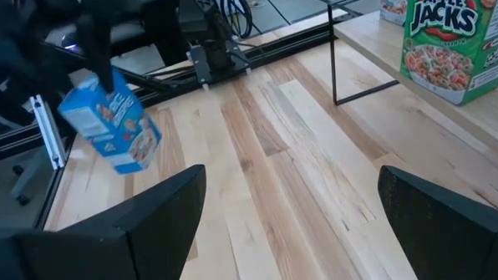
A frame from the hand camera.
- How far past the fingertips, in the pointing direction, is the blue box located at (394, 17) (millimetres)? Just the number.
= 300
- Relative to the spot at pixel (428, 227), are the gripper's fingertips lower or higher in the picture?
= higher
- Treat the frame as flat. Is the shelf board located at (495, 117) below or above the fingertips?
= above
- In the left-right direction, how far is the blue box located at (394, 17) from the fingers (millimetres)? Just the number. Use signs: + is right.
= 158
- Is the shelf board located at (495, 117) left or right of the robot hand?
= right
